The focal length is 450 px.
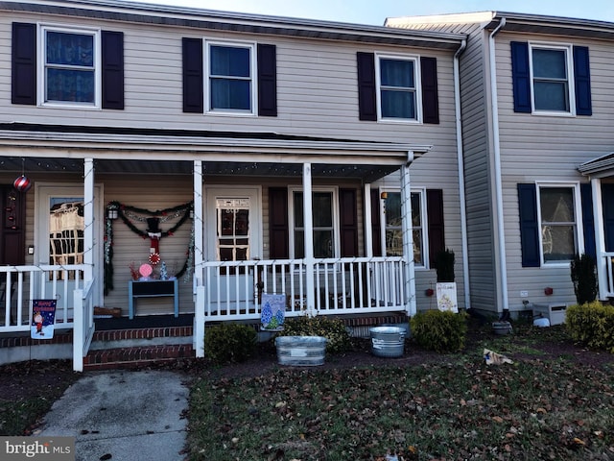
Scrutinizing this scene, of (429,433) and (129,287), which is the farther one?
(129,287)

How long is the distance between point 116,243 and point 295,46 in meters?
4.87

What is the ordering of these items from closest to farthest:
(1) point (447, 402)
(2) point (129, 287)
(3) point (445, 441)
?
(3) point (445, 441)
(1) point (447, 402)
(2) point (129, 287)

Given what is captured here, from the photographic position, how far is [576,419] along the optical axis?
3.88 m

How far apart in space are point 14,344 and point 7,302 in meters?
0.55

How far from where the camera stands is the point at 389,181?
882 cm

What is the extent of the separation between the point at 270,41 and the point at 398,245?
4579 mm

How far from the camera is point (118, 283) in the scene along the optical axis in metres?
7.75

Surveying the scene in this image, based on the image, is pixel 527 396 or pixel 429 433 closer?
pixel 429 433

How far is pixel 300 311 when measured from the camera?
22.5ft

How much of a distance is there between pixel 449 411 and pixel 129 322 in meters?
5.00

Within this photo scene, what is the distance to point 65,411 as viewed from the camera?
4.32 metres

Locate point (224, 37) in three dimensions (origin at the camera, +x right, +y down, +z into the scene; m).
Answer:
(-1.52, -3.52, 8.30)

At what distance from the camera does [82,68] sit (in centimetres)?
772

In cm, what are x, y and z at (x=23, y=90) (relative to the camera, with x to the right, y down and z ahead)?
(-464, -229, 743)

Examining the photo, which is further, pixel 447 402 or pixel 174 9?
pixel 174 9

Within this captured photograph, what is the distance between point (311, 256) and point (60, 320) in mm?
3995

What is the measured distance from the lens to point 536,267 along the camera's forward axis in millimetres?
8383

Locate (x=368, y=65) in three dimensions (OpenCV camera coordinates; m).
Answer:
(1.21, -3.21, 8.86)

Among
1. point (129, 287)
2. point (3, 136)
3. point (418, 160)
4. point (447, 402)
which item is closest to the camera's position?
point (447, 402)

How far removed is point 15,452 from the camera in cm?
349

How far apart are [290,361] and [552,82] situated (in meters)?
7.49

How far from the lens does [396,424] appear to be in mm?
3779
